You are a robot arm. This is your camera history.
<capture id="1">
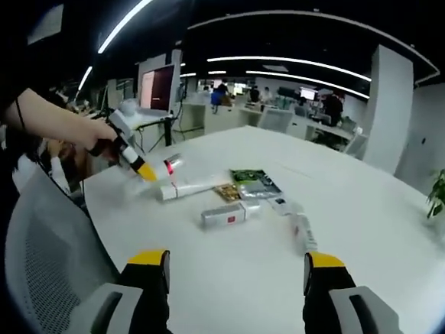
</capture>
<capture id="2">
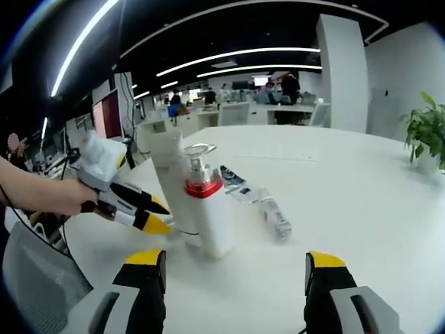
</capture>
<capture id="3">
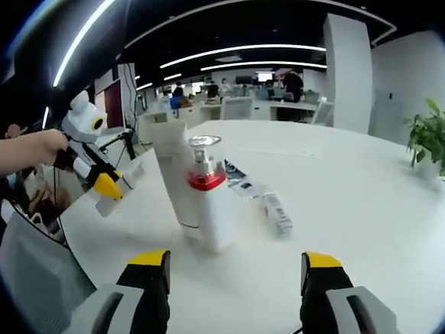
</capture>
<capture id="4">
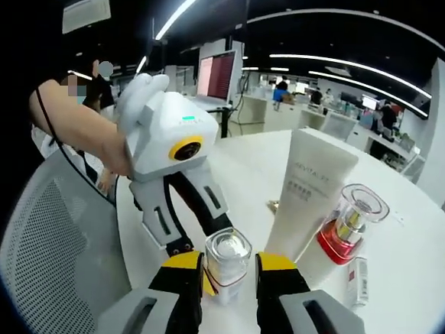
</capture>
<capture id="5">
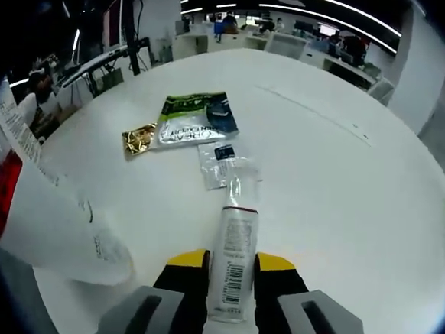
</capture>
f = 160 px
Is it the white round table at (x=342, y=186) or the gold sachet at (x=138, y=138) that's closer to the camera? The white round table
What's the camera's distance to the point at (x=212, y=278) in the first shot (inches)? 7.7 inches
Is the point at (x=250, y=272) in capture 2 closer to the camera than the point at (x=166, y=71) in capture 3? Yes
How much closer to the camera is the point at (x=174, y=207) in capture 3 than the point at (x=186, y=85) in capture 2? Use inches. 188.5 inches
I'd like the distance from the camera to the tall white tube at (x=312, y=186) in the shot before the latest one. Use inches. 4.5 inches
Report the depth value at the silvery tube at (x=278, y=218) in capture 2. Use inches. 9.4 inches
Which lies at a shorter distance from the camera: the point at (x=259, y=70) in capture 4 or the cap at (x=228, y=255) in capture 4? The cap at (x=228, y=255) in capture 4
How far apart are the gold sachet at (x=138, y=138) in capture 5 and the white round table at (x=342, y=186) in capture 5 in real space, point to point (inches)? 11.1 inches
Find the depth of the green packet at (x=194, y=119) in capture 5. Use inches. 8.9 inches
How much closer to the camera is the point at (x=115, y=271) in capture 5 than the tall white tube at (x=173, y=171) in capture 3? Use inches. 3.7 inches
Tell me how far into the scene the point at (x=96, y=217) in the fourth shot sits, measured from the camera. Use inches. 8.4 inches
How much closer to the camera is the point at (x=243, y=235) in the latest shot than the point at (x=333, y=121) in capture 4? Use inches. 49.9 inches
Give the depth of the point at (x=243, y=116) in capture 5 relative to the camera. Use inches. 9.5 inches
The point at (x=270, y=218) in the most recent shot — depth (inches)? 5.4 inches
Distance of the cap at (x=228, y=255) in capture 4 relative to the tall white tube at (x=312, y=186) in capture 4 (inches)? 3.3 inches
